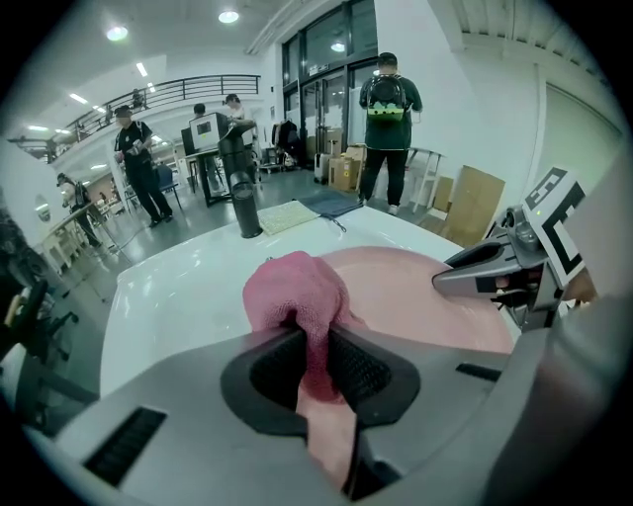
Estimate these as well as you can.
1. How far back from the lens is pixel (338, 226)? Tell me briefly.
Maybe 318 millimeters.
2. Where in the image can you see a dark upright cylinder? If it isn't there, say n/a.
(245, 193)
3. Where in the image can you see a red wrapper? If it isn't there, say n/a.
n/a
